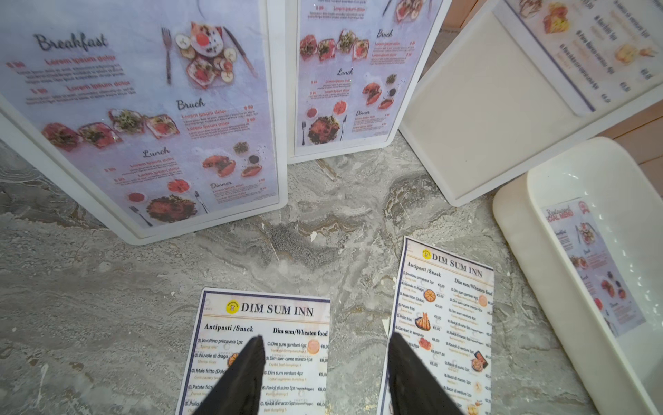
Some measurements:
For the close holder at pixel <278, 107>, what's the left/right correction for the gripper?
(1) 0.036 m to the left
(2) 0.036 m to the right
1
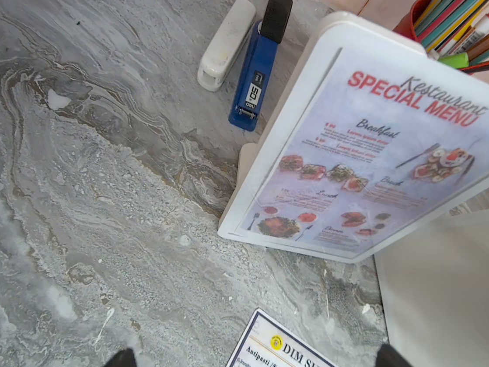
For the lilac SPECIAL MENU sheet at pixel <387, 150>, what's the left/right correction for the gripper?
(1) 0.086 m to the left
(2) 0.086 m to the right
2
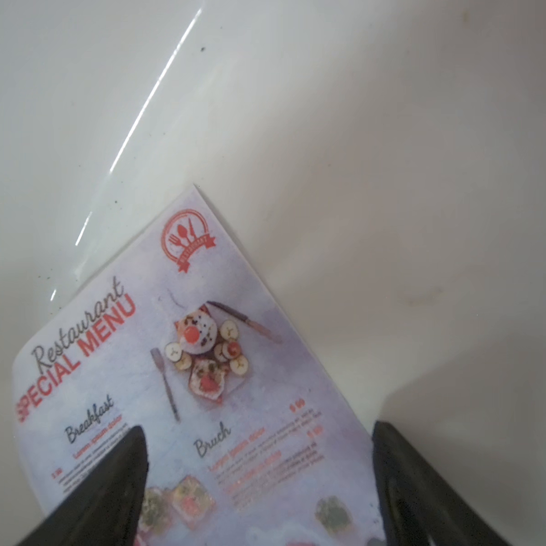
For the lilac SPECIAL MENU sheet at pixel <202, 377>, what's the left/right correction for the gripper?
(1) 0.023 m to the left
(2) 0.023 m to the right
1
